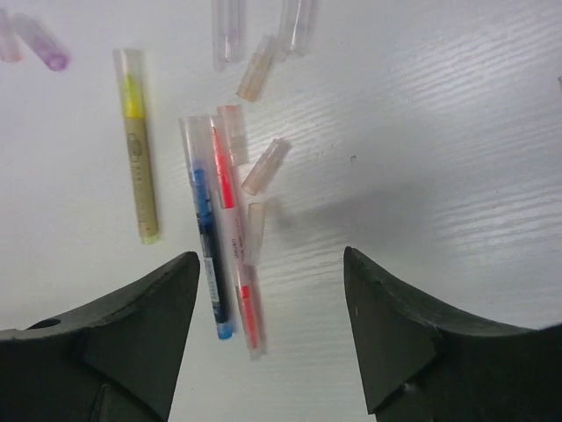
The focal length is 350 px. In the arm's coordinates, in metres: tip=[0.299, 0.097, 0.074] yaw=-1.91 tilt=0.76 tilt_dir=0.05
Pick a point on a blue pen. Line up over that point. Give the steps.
Blue pen: at (196, 127)
Spot straight below the gripper: (304, 231)
Gap right in the image ≈ -0.062 m
Gap up in the image ≈ 0.059 m
Image right, in the arm's axes = (cos(yaw), sin(yaw)) = (cos(-1.91), sin(-1.91)) = (-0.333, -0.943)
Image up, in the arm's axes = (-sin(yaw), cos(yaw)) = (0.943, -0.333)
Move = gap right * image right + gap up * image up = -0.062 * (-0.333, -0.943) + 0.059 * (0.943, -0.333) = (0.076, 0.039) m
Goal = tip + move = (0.299, 0.097) + (0.076, 0.039) = (0.375, 0.136) m
Distance to move = sqrt(0.076^2 + 0.039^2) = 0.085 m
Lined up already (within 0.02 m)? 0.085 >= 0.02, so no
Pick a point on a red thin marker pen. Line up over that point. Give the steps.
Red thin marker pen: at (231, 219)
Spot straight below the gripper: (304, 231)
Gap right in the image ≈ -0.042 m
Gap up in the image ≈ 0.006 m
Image right, in the arm's axes = (cos(yaw), sin(yaw)) = (cos(-1.91), sin(-1.91)) = (-0.333, -0.943)
Image up, in the arm's axes = (-sin(yaw), cos(yaw)) = (0.943, -0.333)
Move = gap right * image right + gap up * image up = -0.042 * (-0.333, -0.943) + 0.006 * (0.943, -0.333) = (0.020, 0.038) m
Goal = tip + move = (0.299, 0.097) + (0.020, 0.038) = (0.319, 0.135) m
Distance to move = sqrt(0.020^2 + 0.038^2) = 0.043 m
Lined up already (within 0.02 m)? 0.043 >= 0.02, so no
